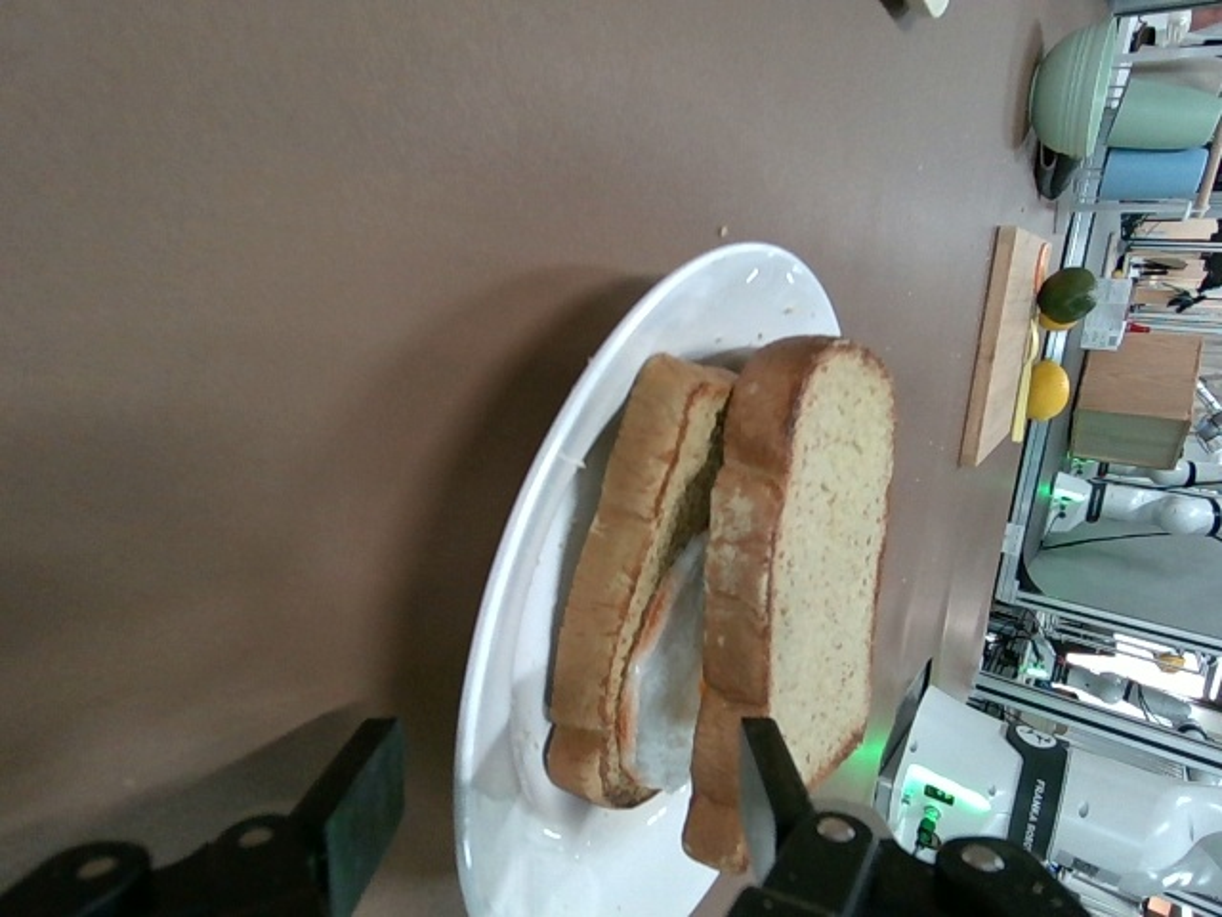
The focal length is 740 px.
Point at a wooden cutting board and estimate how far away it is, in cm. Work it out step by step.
Position in the image: (1020, 249)
Opposite edges: (986, 457), (1023, 231)
Apparent size = sqrt((1023 - 986)^2 + (457 - 231)^2) = 229 px
Real size: about 23.3 cm
Distance = focal length * real size / apparent size = 740 * 23.3 / 229 = 75.3 cm
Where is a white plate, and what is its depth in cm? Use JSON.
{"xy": [541, 854], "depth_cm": 19.0}
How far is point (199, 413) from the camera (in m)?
0.117
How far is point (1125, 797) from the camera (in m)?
0.660
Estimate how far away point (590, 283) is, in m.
0.194
